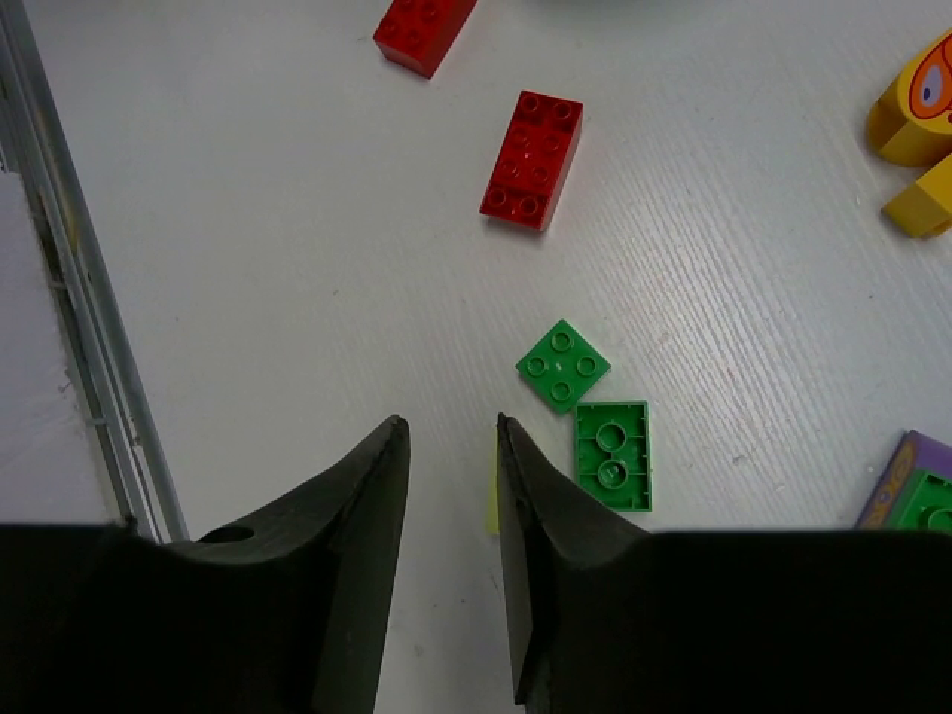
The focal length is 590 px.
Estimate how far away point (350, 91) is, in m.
0.325
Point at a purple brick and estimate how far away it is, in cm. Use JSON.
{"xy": [920, 452], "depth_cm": 22.9}
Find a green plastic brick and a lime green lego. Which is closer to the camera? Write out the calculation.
Green plastic brick: at (563, 365), depth ≈ 26.5 cm
Lime green lego: at (924, 509), depth ≈ 21.9 cm
Compare the depths: 21.9 < 26.5
Answer: lime green lego
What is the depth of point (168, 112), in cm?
35.4
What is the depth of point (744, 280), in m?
0.268
